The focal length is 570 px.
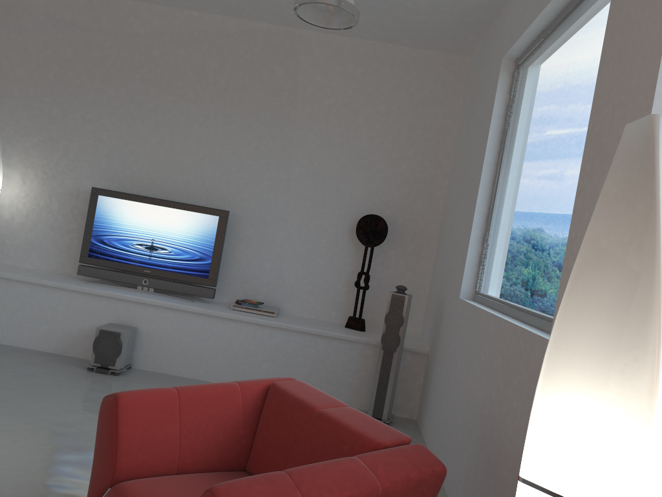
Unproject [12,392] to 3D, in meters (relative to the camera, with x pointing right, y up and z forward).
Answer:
(-2.26, -1.02, 4.07)

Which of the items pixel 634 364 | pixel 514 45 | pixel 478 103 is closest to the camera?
pixel 634 364

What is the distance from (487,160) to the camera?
4249 mm

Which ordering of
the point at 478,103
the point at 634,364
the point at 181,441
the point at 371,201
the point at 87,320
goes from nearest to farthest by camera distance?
the point at 634,364, the point at 181,441, the point at 478,103, the point at 87,320, the point at 371,201

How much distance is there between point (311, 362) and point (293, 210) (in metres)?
1.54

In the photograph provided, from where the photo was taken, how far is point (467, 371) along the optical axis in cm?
366

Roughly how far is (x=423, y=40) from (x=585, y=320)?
4920mm

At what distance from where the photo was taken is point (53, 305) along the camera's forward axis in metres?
5.24

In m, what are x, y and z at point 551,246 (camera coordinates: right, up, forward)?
(1.12, 0.01, 2.92)

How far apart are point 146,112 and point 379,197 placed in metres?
2.51

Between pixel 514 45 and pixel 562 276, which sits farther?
pixel 514 45

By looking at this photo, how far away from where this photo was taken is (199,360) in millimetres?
5217

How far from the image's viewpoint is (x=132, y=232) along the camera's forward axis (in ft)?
18.3

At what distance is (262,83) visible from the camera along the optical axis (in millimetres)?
5785

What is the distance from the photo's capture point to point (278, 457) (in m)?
2.44

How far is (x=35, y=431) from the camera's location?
11.4ft

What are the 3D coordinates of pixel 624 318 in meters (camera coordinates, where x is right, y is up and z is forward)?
(0.53, -0.12, 1.03)

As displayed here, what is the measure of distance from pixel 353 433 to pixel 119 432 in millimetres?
931

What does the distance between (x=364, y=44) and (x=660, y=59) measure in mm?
4601

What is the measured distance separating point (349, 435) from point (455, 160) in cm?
379

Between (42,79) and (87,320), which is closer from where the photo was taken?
(87,320)

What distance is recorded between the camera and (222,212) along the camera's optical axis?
5558mm

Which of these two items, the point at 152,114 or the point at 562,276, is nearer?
the point at 562,276
